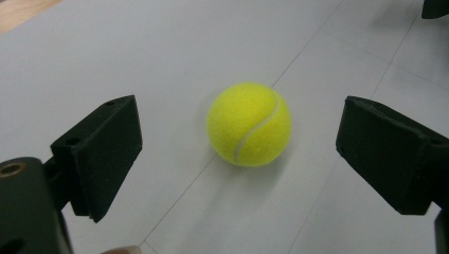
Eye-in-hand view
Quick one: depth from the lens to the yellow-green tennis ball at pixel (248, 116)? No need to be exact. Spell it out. One hundred fifty-six millimetres
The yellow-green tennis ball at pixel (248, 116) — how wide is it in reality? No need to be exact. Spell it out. Sixty-two millimetres
